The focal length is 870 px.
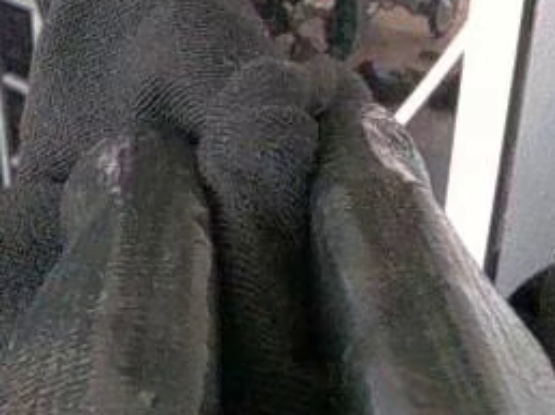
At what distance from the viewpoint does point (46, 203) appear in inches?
4.15

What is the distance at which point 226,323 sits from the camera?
6.9 centimetres

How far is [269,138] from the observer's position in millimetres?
79

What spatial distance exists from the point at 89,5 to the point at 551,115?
580 millimetres

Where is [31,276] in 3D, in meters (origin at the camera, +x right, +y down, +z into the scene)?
(-0.028, 0.008, 0.099)

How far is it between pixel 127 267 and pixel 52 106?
0.192 ft

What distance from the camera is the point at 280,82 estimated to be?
8.9cm

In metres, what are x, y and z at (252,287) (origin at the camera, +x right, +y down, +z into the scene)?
(-0.002, 0.006, 0.071)

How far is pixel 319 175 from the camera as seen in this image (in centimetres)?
7.8

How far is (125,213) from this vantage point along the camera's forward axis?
0.072 m

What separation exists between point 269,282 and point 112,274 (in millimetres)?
13

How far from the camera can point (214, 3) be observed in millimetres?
114

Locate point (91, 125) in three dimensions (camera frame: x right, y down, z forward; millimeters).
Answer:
(-24, -11, 111)

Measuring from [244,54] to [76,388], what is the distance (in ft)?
0.181

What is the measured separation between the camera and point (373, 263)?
6.6 cm

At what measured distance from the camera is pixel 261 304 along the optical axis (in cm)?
7.0
